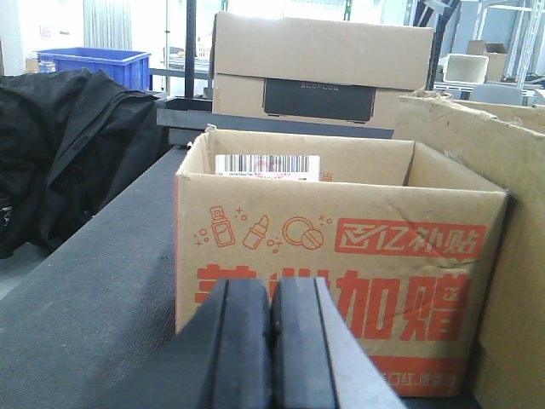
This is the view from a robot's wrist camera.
Question: For my depth test, please say which of the spot at pixel 194,287 and the spot at pixel 83,97 is the farther object.
Answer: the spot at pixel 83,97

Question: what is distance of the spot at pixel 470,365 to the camera
Answer in cm. Don't use digits.
Answer: thirty centimetres

Question: If I'm looking through this camera, how far away is the spot at pixel 75,394 (cm)? Don't use digits.
Answer: twenty-eight centimetres

Question: Tell me the distance between the camera and the spot at pixel 388,165. Answer in cm. Don't use digits.
Answer: forty-one centimetres

Question: Give the depth of the spot at pixel 65,185 relative to the camera. Answer in cm. Don't use digits.
Answer: one hundred three centimetres

Question: Tell me the distance from the viewpoint to the spot at pixel 52,209. Answer in cm. Don't use digits.
Answer: one hundred four centimetres

Question: Checking: how far is the spot at pixel 470,365 from the spot at pixel 83,97 (cm)? Don't use digits.
Answer: ninety-eight centimetres

Question: Measure the straight-line distance from the spot at pixel 194,287 to the spot at pixel 75,394. Answer in cm. Don't use digits.
Answer: eleven centimetres

